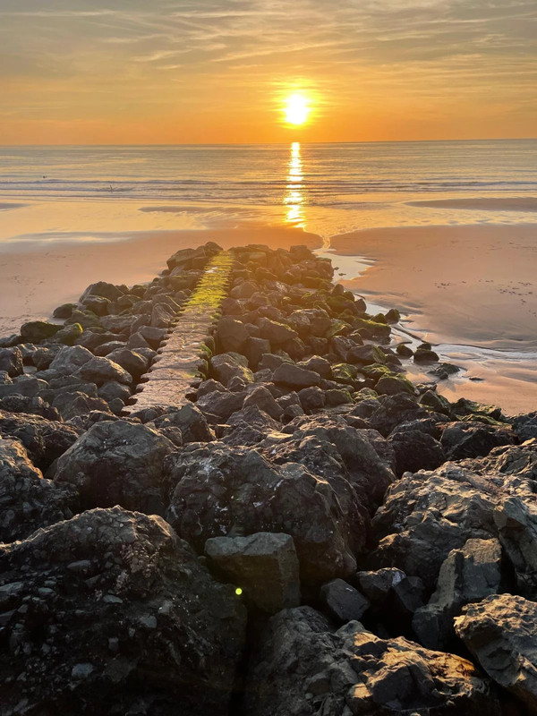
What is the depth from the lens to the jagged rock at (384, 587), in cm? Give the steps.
Edges: (356, 577), (405, 577)
Physical size across the view: about 32.2 cm
Apparent size = 405 - 356 = 49 px
Focal length: about 620 px
Depth = focal length * physical size / apparent size = 620 * 32.2 / 49 = 407.4 cm
